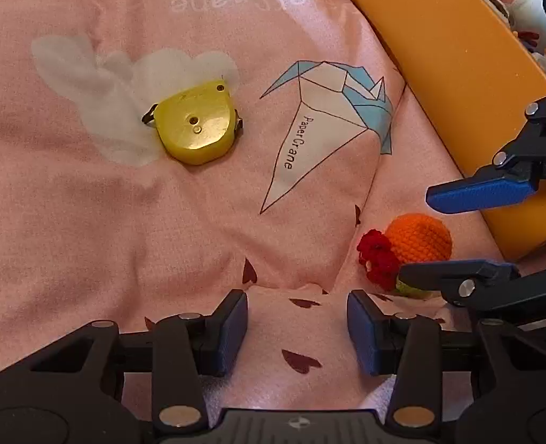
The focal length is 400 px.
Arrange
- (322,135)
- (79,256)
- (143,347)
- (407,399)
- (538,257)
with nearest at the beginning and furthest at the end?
(407,399) < (143,347) < (79,256) < (538,257) < (322,135)

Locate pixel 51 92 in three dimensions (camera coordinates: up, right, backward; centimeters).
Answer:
(7.2, -12.8, -19.3)

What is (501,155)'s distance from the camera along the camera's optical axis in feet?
0.495

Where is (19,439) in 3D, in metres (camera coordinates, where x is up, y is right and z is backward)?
(-0.037, -0.043, -0.050)

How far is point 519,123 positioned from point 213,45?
217mm

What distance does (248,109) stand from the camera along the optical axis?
0.870ft

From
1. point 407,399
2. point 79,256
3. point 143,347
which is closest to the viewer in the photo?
point 407,399

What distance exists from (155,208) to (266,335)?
4.18 inches

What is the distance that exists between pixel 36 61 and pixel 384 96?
23.7 centimetres

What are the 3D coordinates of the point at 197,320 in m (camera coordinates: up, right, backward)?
(-0.028, -0.022, -0.110)

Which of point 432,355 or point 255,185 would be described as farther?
point 255,185

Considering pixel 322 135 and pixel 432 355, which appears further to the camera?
pixel 322 135

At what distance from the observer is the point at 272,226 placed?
0.791 ft

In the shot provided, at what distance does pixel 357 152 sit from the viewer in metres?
0.259

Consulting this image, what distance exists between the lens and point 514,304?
0.109 metres

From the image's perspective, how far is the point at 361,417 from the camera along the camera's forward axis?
0.062m

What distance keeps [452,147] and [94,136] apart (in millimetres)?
234

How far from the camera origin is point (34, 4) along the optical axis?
0.696ft

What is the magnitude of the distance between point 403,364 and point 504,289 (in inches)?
2.49

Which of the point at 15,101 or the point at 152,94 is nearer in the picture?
the point at 15,101

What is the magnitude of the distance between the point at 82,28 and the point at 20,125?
4.78 inches

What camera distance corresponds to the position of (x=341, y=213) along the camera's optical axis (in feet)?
0.814

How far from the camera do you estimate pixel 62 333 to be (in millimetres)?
126
